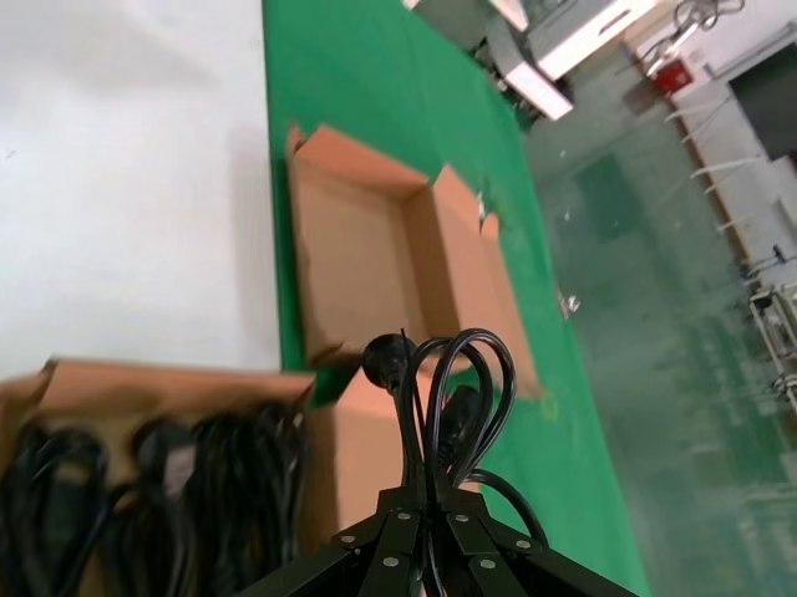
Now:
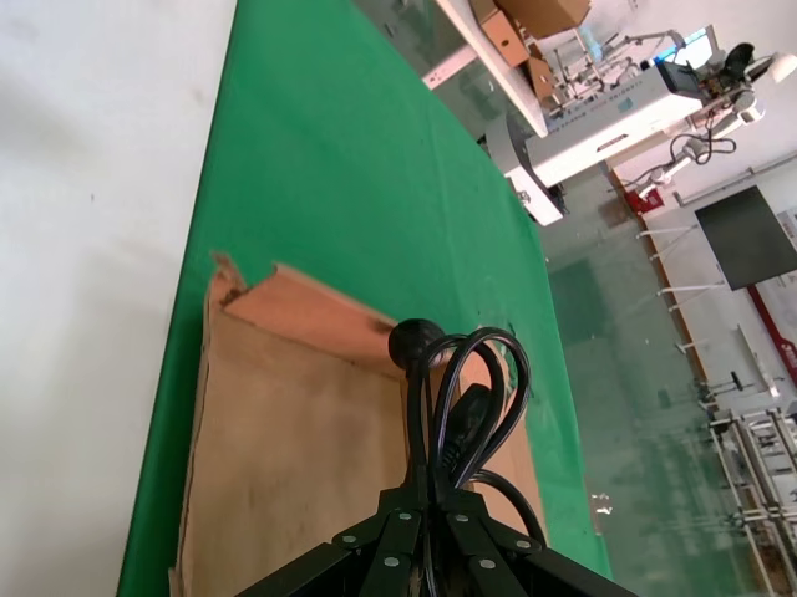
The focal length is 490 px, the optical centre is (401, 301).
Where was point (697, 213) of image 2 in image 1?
[732, 83]
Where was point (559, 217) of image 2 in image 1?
[569, 108]
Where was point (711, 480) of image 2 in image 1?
[754, 354]
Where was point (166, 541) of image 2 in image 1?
[291, 254]
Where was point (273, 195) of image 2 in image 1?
[308, 99]
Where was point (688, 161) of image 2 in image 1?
[694, 27]
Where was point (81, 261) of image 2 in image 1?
[229, 136]
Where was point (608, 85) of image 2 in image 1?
out of view
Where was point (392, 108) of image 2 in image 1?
[378, 30]
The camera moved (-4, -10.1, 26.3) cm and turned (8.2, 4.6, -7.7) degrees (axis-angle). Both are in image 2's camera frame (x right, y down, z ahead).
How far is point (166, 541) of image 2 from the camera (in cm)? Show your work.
In image 1: (291, 254)
Lens distortion: small
With the camera's turn undone = (291, 254) rotated by (-8.2, -4.6, 7.7) degrees = (252, 307)
Disparity in y = 307 - 541 = -234 px
Pixels from centre = 307 - 301 = 6 px
Depth = (focal length * move down - pixels from centre * move ahead) / disparity = (490 * (-10.1) - 6 * 26.3) / (-234) = (-4949 - 157.8) / (-234) = -5106.8 / (-234) = 21.8 cm
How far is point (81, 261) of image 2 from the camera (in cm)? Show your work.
In image 1: (229, 136)
Lens distortion: small
With the camera's turn undone = (229, 136) rotated by (-8.2, -4.6, 7.7) degrees = (211, 184)
Disparity in x = 211 - 81 = 130 px
Pixels from centre = 211 - 401 = -190 px
Depth = (focal length * move right - pixels from centre * move ahead) / disparity = (490 * (-4) - (-190) * 26.3) / 130 = (-1960 - (-4997)) / 130 = 3037 / 130 = 23.4 cm
